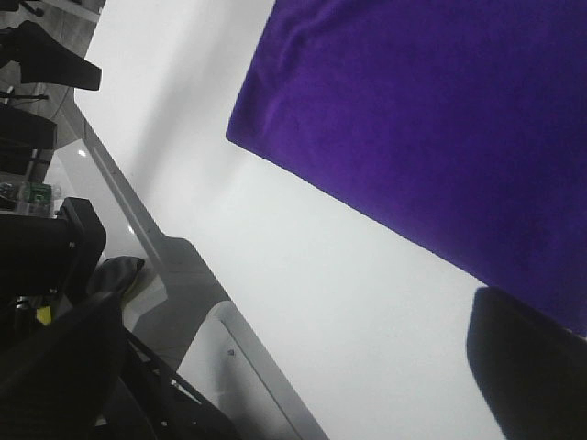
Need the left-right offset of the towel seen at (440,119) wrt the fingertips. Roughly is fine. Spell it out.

right by eighty-eight millimetres

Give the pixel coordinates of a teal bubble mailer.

not found

